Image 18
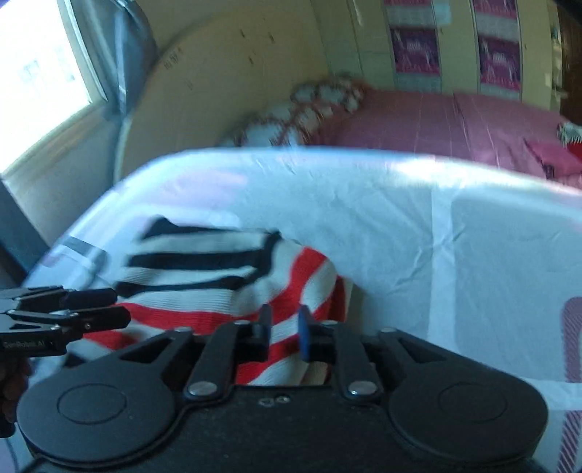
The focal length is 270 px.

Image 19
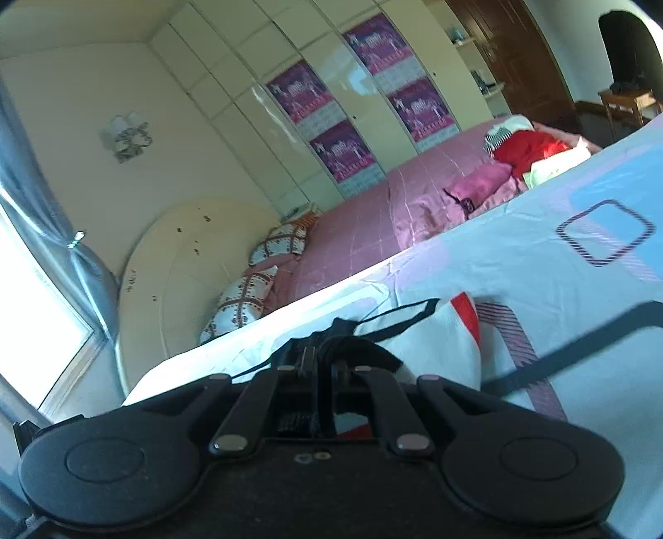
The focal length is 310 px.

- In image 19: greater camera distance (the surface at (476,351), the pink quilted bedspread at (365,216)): pink quilted bedspread at (365,216)
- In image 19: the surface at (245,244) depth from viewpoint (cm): 218
